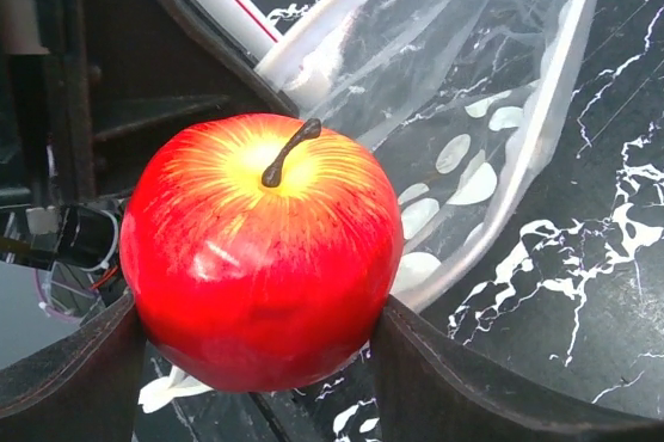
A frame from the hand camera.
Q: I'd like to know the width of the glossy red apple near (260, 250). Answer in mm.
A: About 67 mm.
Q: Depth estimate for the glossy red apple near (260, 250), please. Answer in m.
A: It's roughly 0.111 m from the lens.
